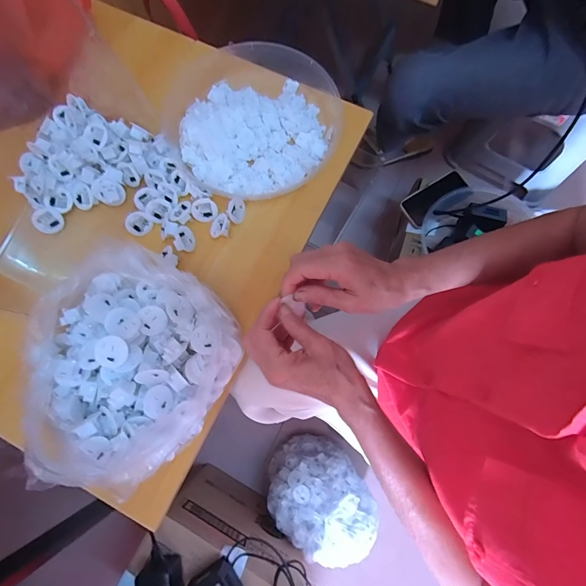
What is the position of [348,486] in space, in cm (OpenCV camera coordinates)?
(11.3, 40.0, 67.9)

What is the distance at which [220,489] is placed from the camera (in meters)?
0.75

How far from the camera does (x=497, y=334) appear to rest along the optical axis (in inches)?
10.89

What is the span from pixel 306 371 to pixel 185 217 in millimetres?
269

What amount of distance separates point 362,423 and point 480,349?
123 mm

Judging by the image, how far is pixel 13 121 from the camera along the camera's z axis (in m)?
0.47

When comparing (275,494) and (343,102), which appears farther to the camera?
(275,494)

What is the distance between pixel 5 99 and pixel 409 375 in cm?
64.8

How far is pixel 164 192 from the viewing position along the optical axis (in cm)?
43.8

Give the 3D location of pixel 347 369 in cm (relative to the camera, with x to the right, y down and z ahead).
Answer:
(4.7, 6.7, 28.8)

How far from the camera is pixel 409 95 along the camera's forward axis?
570mm

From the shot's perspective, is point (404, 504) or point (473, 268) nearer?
point (404, 504)

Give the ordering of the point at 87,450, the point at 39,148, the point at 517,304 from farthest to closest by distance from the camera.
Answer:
the point at 39,148, the point at 87,450, the point at 517,304

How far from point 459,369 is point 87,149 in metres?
0.50

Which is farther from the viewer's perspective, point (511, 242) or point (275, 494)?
point (275, 494)

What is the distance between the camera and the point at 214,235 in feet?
1.39

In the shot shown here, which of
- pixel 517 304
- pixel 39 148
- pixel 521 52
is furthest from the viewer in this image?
pixel 521 52

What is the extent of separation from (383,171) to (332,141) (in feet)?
1.91

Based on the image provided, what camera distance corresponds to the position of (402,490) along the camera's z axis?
0.28m

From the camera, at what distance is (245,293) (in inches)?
17.53

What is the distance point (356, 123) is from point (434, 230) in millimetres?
393

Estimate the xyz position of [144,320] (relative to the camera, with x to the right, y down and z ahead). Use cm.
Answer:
(-16.4, 3.0, 36.3)

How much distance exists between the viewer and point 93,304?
1.211 feet
